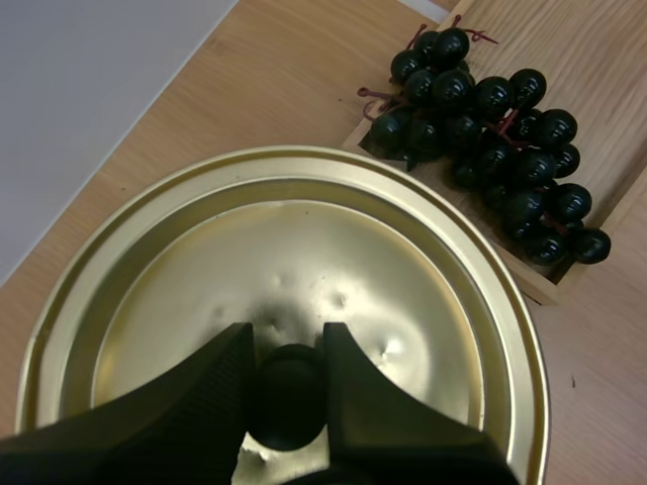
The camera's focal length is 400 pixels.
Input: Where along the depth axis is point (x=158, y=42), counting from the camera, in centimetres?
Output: 30.8
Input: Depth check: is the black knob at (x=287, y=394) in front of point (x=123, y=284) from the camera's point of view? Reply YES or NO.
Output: YES
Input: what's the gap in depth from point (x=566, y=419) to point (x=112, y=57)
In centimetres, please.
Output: 8.0
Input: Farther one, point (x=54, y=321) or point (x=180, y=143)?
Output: point (x=180, y=143)
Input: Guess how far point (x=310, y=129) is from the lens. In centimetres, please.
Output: 28.4
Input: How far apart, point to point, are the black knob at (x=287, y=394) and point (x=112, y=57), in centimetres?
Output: 31.9
